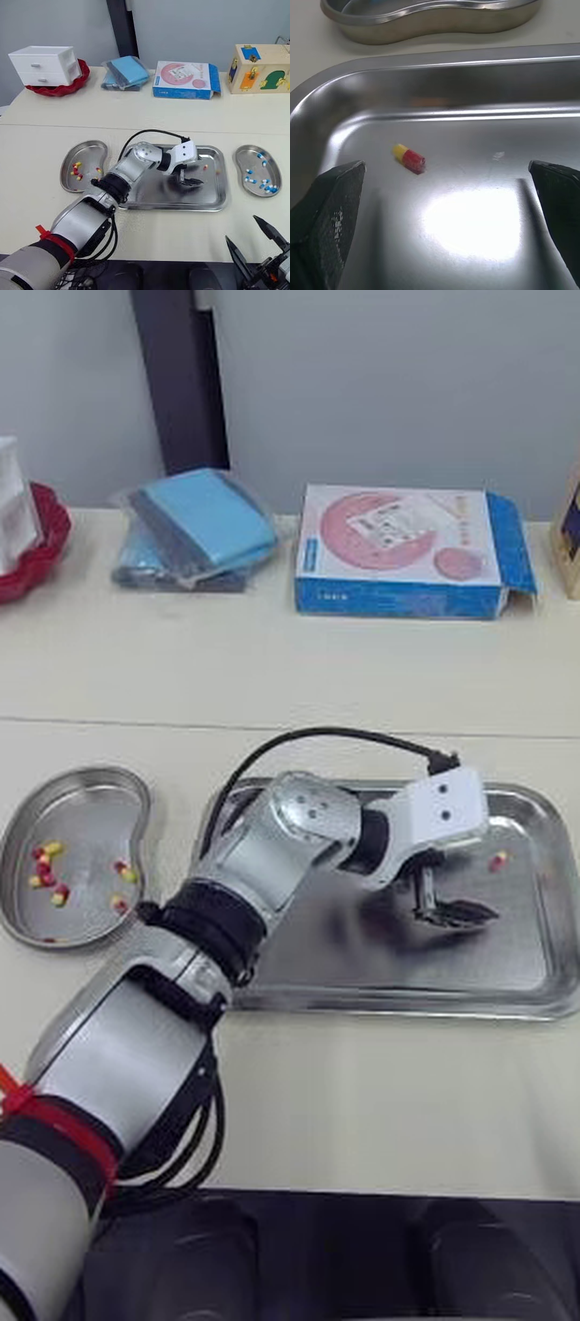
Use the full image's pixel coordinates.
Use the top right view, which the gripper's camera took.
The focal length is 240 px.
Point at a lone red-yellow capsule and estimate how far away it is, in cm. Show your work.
Location: (409, 158)
Endpoints: (392, 149), (424, 168)
Size in pixels = √((424 - 392)² + (168 - 149)²) = 37 px
True size ≈ 1.9 cm
Depth = focal length · true size / size in pixels = 240 · 1.9 / 37 = 12.3 cm
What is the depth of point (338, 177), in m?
0.073
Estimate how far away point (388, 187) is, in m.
0.120
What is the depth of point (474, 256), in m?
0.099
